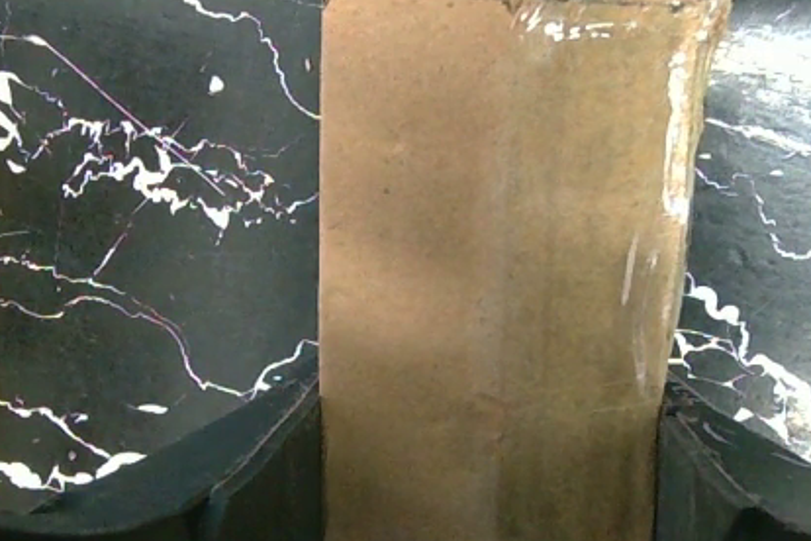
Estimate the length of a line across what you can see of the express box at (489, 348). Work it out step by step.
True size ≈ 5.1 cm
Opposite edges: (320, 348), (670, 348)
Size in the image = 670 - 320 = 350 px
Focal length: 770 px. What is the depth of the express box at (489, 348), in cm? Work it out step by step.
Distance from the camera = focal length × true size / size in the image = 770 × 5.1 / 350 = 11.2 cm
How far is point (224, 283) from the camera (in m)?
0.224
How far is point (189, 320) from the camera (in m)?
0.229
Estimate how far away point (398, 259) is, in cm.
10.8
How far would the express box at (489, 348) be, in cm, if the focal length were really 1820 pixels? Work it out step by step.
Distance from the camera = focal length × true size / size in the image = 1820 × 5.1 / 350 = 26.5 cm
